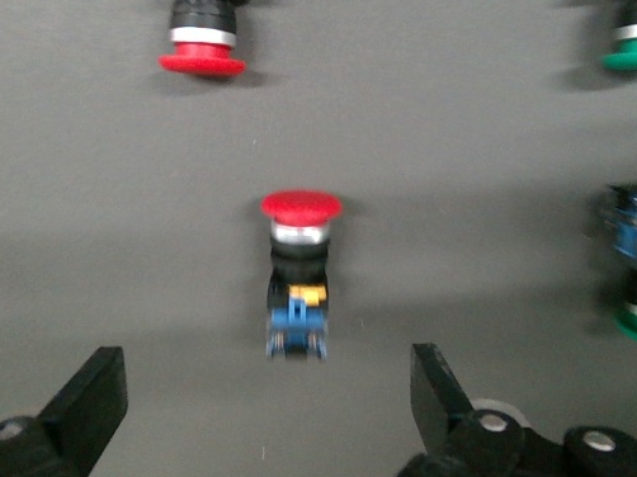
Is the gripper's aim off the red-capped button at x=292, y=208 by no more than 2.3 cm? No
